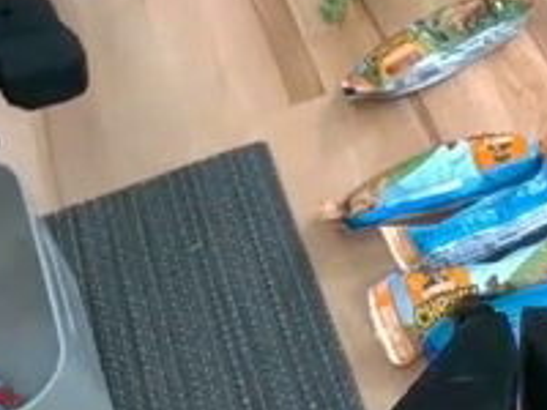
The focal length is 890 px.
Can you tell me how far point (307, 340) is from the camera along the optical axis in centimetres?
45.2

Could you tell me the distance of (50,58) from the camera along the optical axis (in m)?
0.389

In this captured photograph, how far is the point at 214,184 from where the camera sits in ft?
1.711

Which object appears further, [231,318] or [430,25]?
[430,25]

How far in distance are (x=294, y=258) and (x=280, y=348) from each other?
0.173ft

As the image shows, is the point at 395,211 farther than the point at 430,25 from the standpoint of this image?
No

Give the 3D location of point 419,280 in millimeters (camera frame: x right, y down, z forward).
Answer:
(71, 36, 425)

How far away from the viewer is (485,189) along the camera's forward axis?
0.463 meters

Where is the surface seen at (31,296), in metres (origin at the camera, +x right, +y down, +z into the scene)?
(-0.121, 0.047, 0.493)

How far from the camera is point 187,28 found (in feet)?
1.972

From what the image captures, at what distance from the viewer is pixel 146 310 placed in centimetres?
48.3

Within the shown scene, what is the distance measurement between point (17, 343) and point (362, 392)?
0.178 m

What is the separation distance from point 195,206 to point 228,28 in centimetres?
14.0

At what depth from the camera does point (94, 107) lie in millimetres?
576

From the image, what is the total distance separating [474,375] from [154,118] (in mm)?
491

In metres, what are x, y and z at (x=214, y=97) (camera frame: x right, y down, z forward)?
(-0.033, -0.066, 0.561)

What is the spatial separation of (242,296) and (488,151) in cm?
15.0

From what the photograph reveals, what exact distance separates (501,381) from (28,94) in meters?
0.334

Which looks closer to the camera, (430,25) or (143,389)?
(143,389)

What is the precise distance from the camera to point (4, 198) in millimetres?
459

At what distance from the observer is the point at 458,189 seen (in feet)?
1.516
